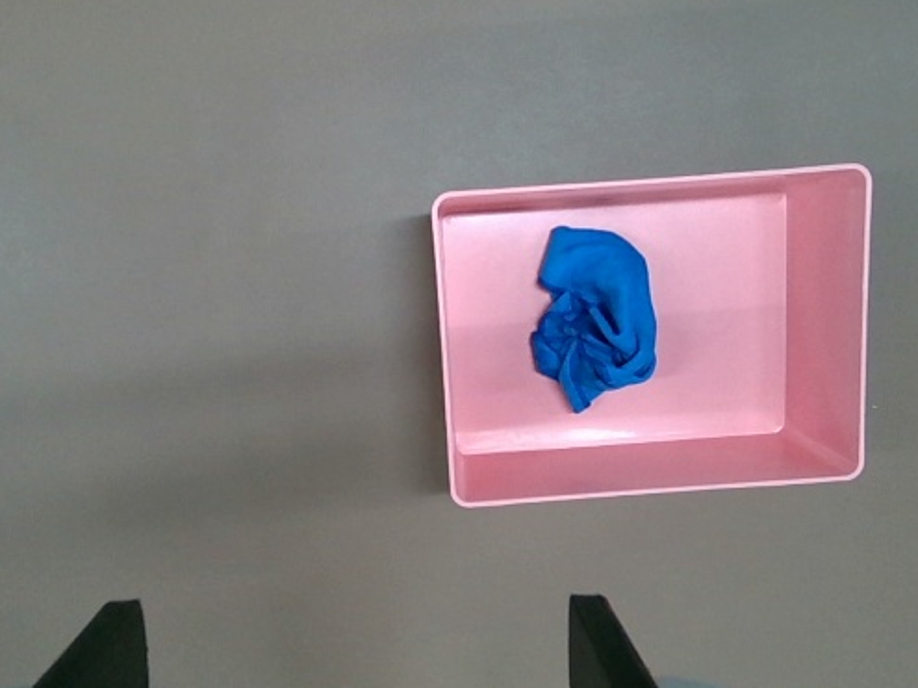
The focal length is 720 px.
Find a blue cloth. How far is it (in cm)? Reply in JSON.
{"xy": [596, 332], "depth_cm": 59.8}
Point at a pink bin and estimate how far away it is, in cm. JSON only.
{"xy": [753, 401], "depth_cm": 63.8}
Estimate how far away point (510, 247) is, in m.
0.62
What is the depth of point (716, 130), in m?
0.60
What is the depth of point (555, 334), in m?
0.62
